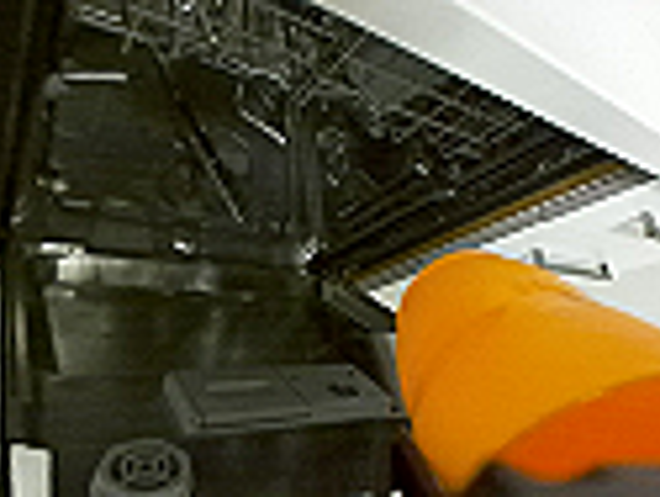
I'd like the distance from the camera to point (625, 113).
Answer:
about 357 mm
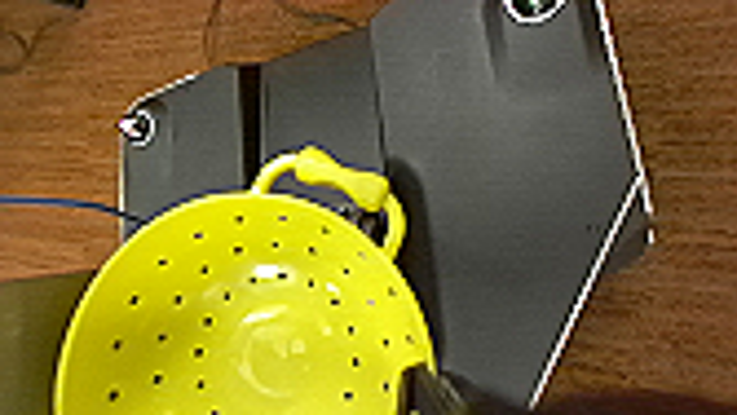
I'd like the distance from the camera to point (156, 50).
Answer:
about 887 mm
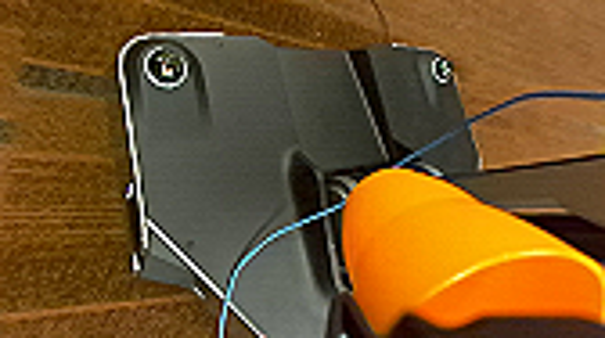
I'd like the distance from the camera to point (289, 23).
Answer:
about 799 mm
